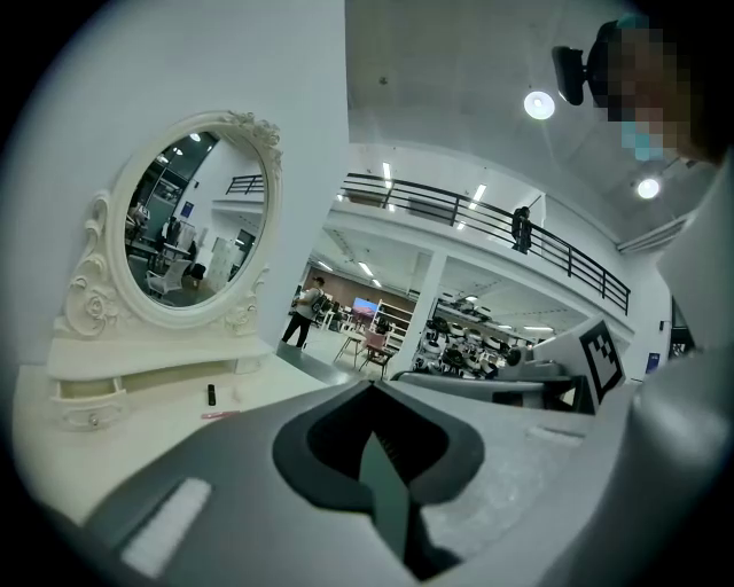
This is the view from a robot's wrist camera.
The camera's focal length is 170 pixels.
For pixel column 246, row 400 versus pixel column 301, row 269, closer to the camera is pixel column 246, row 400.
Pixel column 333, row 281 is more remote from the camera than pixel column 310, row 224 by 4221 mm.
Between pixel column 270, row 396 and pixel column 368, row 196, the more distant from the lens is pixel column 368, row 196.
